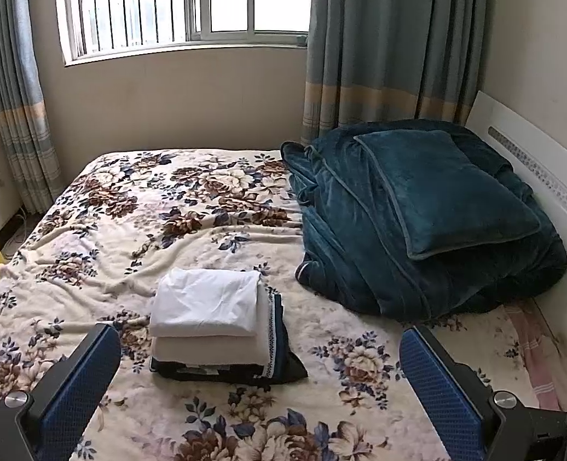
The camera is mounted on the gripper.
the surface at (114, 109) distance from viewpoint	1.557 m
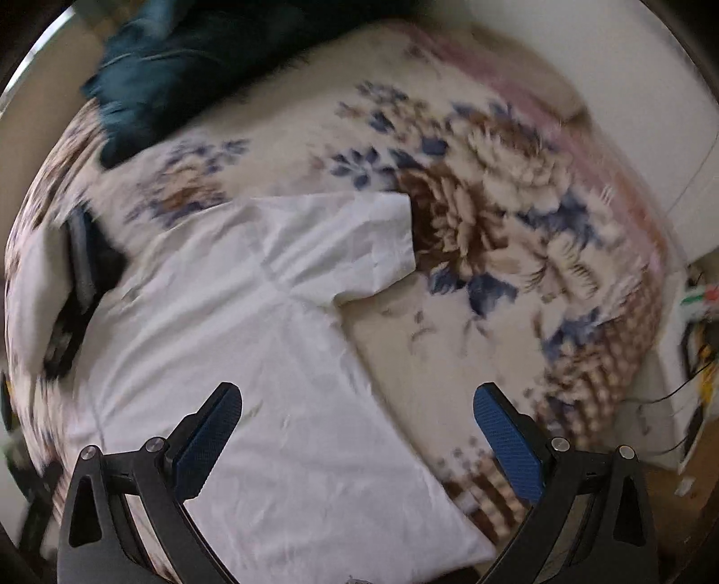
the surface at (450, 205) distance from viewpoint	0.332 m
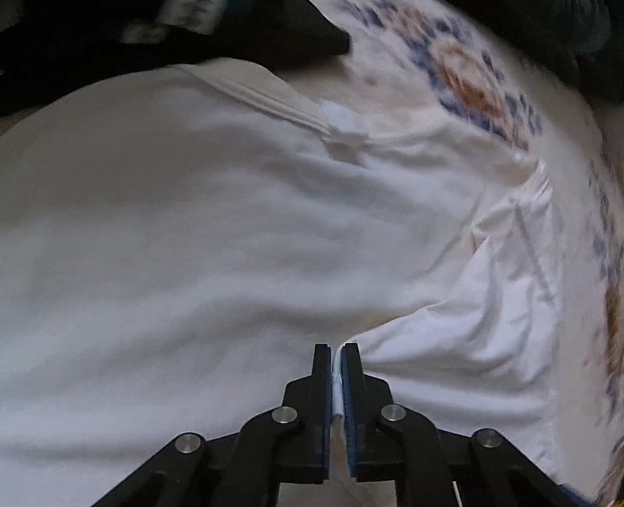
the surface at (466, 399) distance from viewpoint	0.135 m
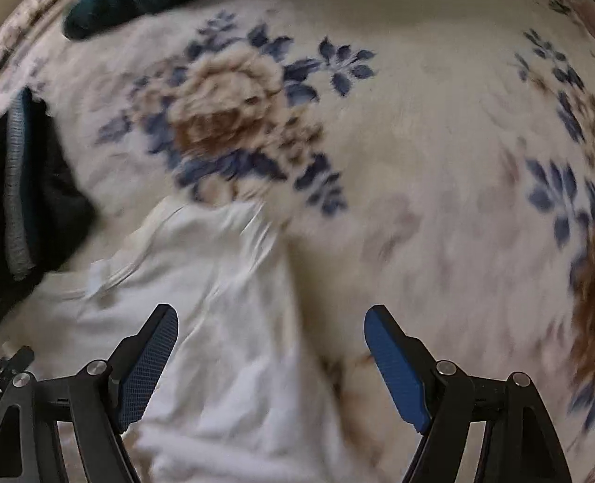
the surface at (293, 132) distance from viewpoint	0.197 m
